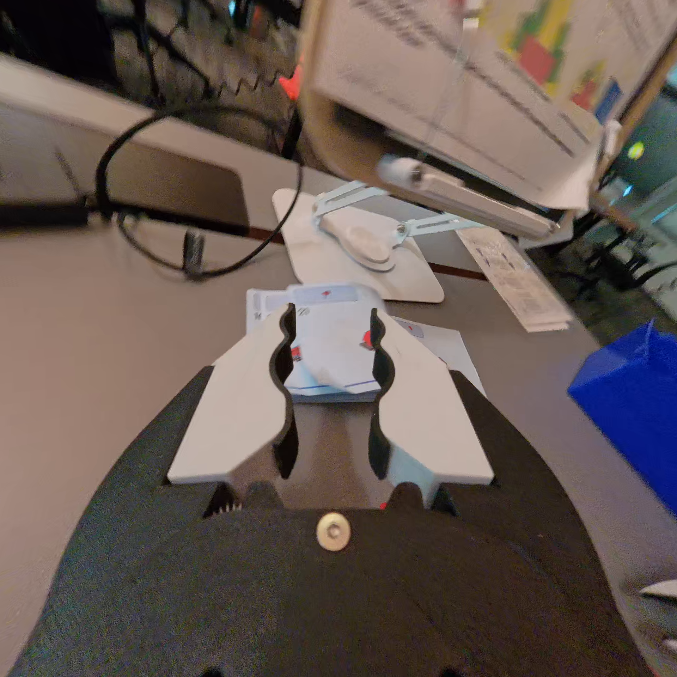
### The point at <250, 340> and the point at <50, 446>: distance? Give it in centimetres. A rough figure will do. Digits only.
13

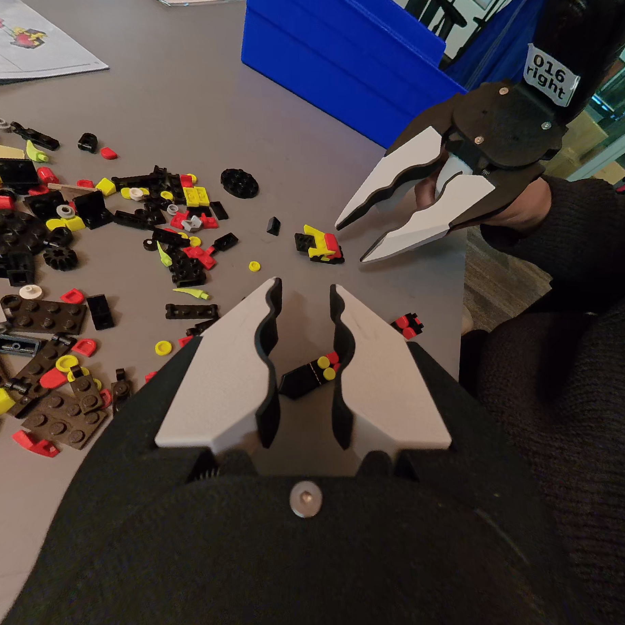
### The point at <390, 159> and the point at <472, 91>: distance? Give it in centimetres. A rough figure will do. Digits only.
7

